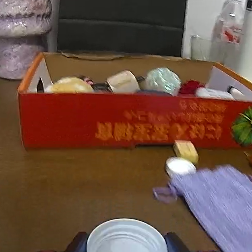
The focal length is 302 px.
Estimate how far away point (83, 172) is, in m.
0.311
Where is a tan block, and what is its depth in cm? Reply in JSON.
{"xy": [186, 150], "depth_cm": 34.8}
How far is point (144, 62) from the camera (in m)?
0.525
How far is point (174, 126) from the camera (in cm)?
35.0
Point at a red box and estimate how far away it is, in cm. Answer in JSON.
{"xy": [131, 132], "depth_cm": 34.7}
